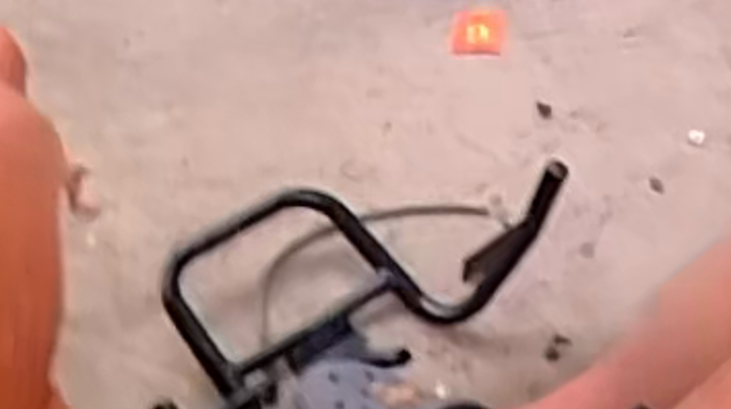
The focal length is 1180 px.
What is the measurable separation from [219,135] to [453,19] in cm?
28.1

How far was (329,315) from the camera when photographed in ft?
3.09

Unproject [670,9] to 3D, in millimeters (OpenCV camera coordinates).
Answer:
(308, -197, 1180)

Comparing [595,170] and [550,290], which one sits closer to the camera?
[550,290]

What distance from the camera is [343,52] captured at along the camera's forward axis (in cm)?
118.5

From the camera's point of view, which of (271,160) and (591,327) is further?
(271,160)

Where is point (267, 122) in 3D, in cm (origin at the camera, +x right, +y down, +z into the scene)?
(-9.0, -7.5, 109.1)

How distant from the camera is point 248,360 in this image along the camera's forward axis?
0.89m

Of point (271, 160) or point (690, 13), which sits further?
point (690, 13)

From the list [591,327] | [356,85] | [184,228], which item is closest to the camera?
[591,327]

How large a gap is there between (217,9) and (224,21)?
0.02 m

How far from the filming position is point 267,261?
0.96 metres

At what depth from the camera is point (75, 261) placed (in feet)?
3.27

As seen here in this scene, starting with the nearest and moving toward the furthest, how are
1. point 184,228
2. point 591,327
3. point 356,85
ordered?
point 591,327, point 184,228, point 356,85

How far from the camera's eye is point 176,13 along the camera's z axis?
4.039ft

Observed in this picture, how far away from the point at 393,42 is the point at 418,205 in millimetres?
240

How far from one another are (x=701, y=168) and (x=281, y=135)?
0.38 metres

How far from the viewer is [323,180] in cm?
104.4

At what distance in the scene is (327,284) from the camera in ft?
3.17

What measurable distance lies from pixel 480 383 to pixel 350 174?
25.0cm

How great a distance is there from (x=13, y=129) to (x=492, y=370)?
1.326ft

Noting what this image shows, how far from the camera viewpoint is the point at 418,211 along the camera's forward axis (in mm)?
1000

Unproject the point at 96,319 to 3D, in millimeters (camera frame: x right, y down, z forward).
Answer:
(-214, 91, 955)
